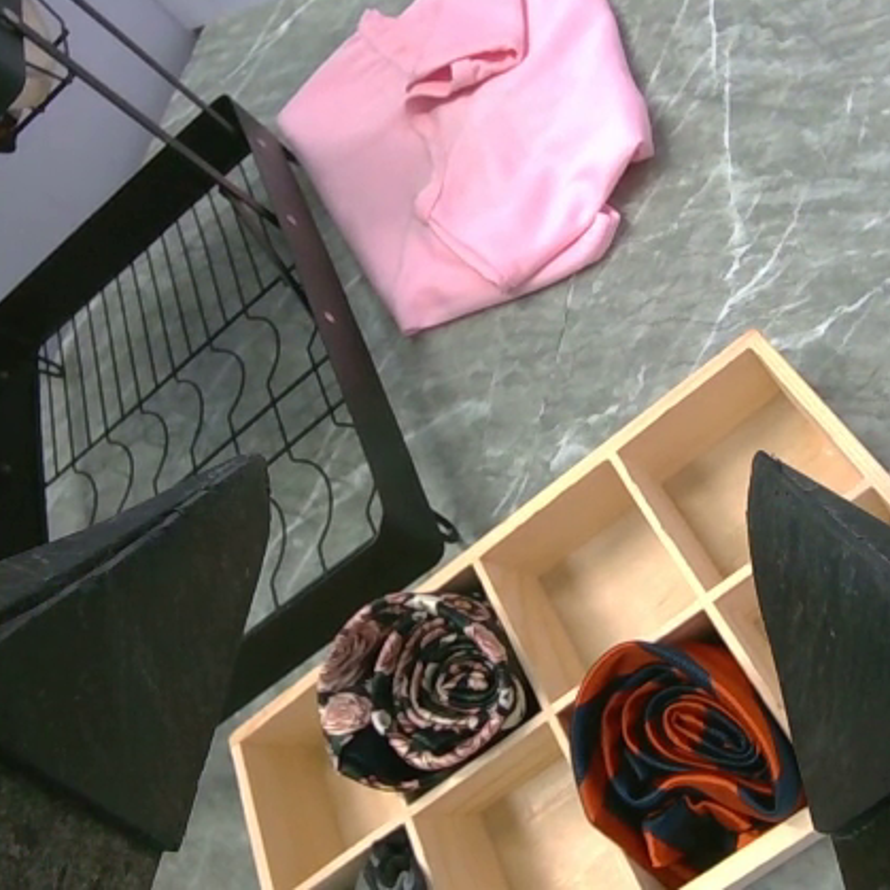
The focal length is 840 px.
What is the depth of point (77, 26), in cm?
78.1
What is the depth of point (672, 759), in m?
0.295
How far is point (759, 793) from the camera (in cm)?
27.0
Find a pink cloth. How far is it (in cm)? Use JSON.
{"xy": [466, 137], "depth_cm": 52.5}
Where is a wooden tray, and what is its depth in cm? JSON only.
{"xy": [631, 549], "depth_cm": 38.4}
